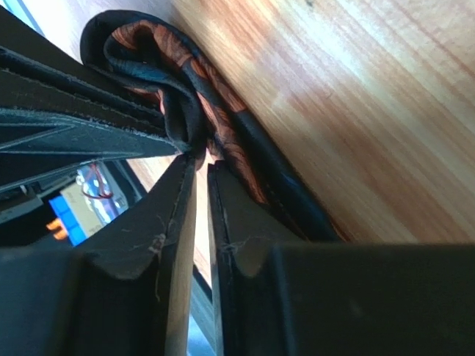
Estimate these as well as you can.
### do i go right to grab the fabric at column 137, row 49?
nope

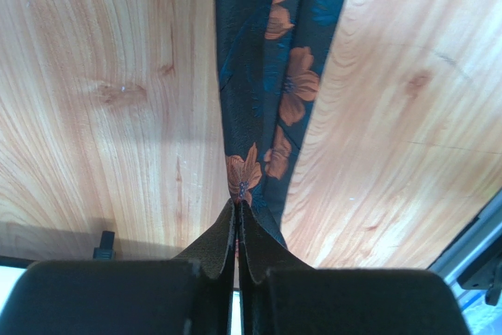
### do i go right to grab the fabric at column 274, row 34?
yep

